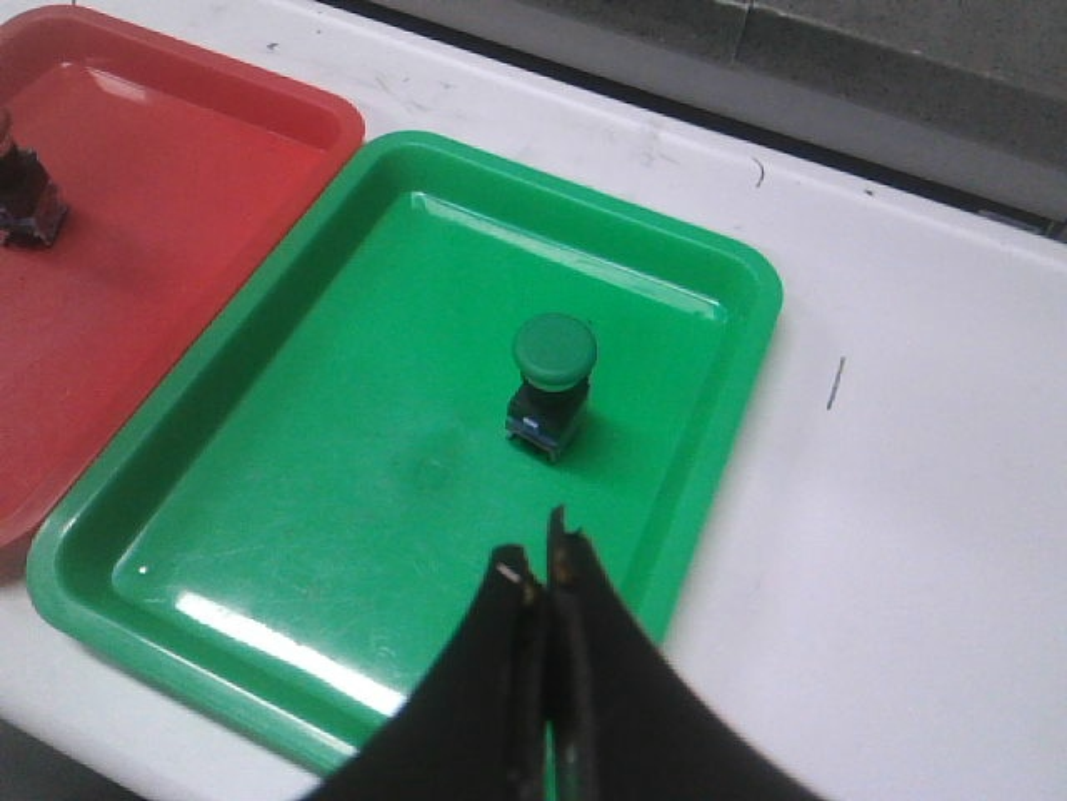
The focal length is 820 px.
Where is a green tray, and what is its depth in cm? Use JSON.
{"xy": [272, 546], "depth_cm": 37.8}
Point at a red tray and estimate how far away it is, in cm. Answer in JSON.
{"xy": [187, 154], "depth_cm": 51.4}
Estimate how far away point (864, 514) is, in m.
0.406
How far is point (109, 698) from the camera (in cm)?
33.8
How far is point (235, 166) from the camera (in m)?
0.510
